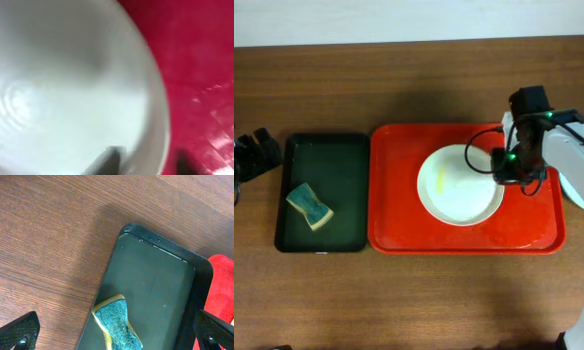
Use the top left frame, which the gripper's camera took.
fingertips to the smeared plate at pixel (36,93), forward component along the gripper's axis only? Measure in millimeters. Looks like 35 millimeters.
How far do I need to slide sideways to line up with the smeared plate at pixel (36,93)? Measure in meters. 0.063 meters left or so.
